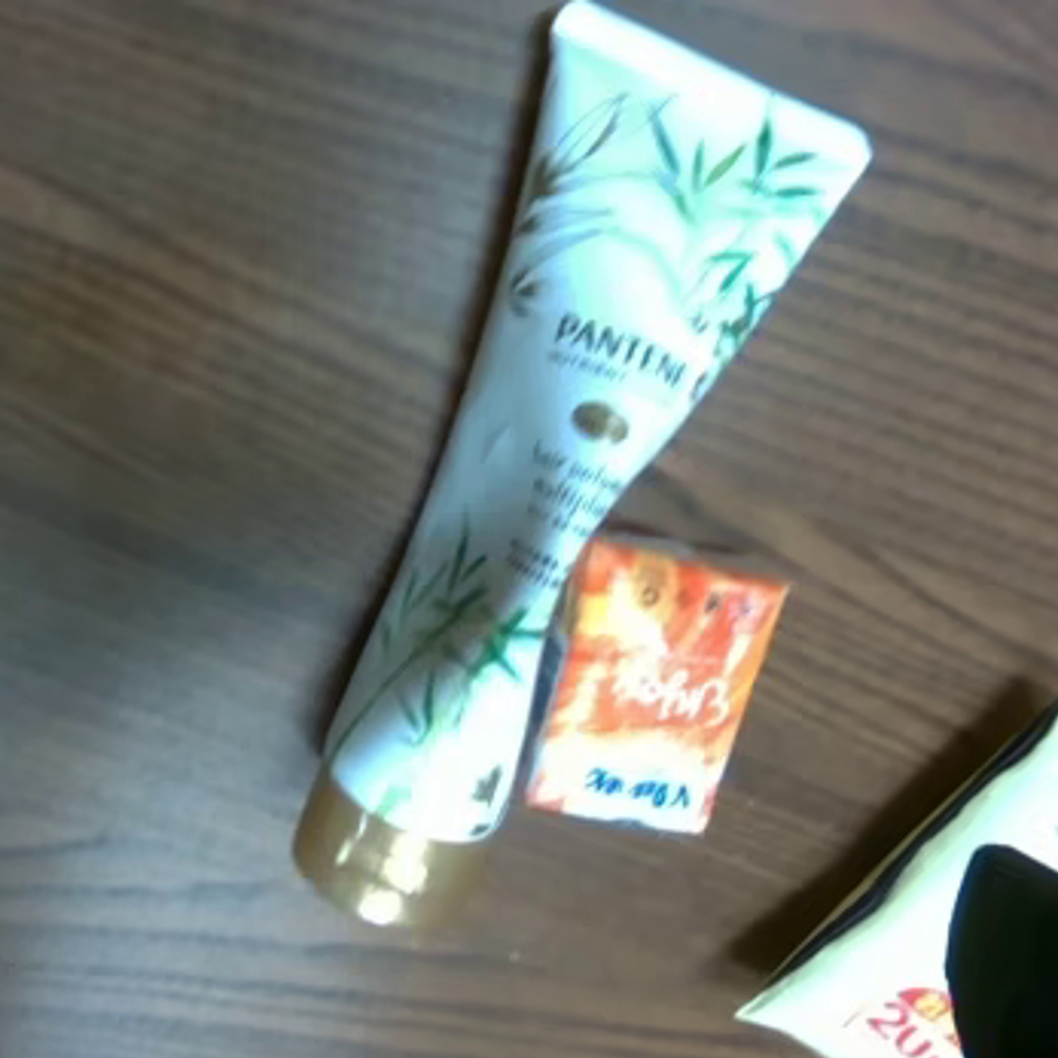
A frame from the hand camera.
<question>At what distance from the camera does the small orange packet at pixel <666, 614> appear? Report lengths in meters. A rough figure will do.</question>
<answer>0.25m</answer>
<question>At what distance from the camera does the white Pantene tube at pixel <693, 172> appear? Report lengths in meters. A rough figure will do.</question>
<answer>0.21m</answer>
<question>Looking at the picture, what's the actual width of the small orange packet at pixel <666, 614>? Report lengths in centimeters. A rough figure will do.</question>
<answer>5cm</answer>
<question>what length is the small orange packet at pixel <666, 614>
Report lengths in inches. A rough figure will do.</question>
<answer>3in</answer>
